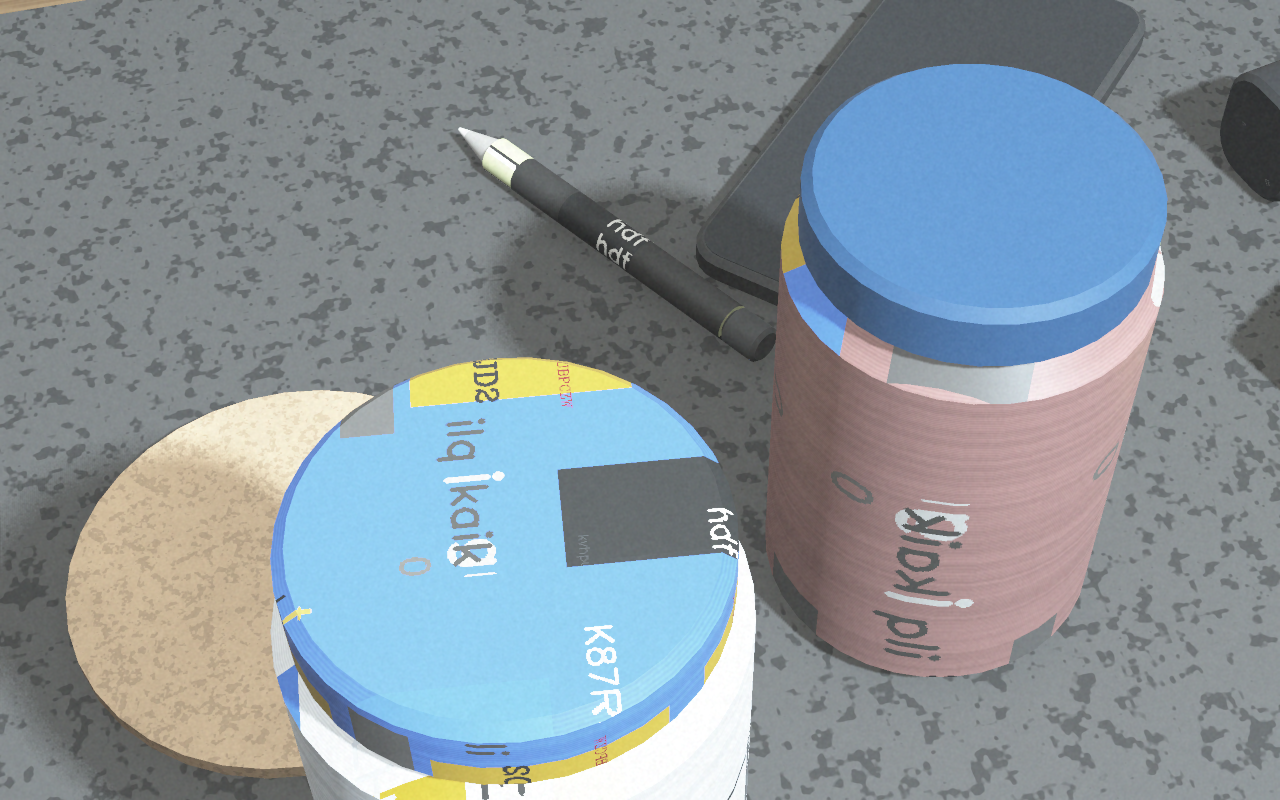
Q1. How far back from the lens is the pen at 625,246?
A1. That's 501 millimeters.

Q2. Which of these is closer to the viewer: the spot at pixel 764,541 or the jar at 514,595?
A2. The jar at 514,595 is closer.

Q3. Compute the depth of the spot at pixel 875,655 in camera coordinates.
A3. The depth is 425 millimeters.

